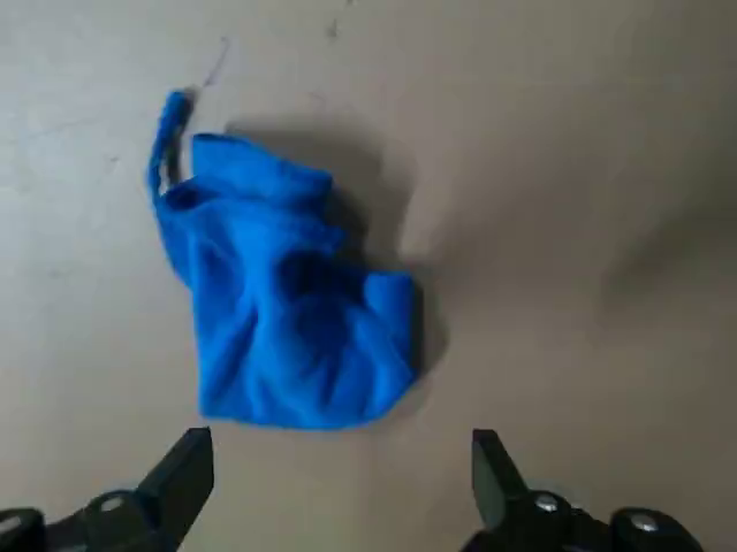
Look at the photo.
The 3D distance between the blue cloth at [288, 311] and the point at [309, 28] comes to 11 cm.
The z-distance from the camera to the point at [545, 383] is 24 cm.
Looking at the blue cloth at [288, 311] and the point at [44, 534], the camera sits closer to the point at [44, 534].
The camera is separated from the point at [624, 422] by 25 cm.
distance from the point at [195, 207] to the point at [446, 291] is roughly 12 cm
